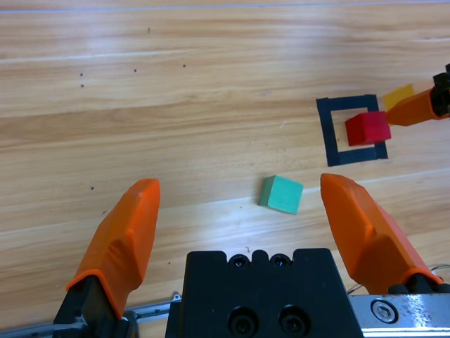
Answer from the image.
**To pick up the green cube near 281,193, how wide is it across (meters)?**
0.049

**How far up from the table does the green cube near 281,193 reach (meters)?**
0.041

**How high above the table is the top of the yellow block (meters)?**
0.111

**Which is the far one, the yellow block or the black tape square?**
black tape square

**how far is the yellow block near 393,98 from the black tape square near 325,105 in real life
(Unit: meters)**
0.101

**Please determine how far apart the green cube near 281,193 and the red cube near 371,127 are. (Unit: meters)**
0.159

